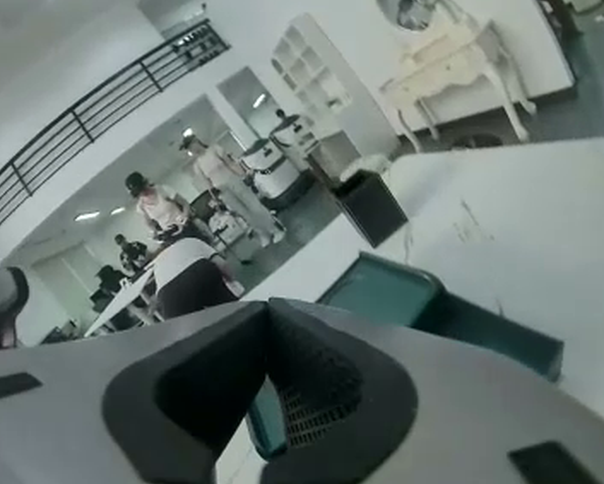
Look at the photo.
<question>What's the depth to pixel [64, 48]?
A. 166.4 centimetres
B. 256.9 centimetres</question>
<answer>B</answer>
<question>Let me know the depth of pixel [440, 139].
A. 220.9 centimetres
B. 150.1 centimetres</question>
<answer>A</answer>
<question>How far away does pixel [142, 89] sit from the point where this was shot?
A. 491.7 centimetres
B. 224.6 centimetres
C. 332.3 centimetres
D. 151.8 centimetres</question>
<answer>C</answer>
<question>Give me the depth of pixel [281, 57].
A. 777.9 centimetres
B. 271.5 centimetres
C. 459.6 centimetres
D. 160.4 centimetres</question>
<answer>B</answer>
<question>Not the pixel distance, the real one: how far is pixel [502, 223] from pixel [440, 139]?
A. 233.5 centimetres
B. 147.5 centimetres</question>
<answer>A</answer>
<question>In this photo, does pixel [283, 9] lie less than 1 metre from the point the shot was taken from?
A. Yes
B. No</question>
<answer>B</answer>
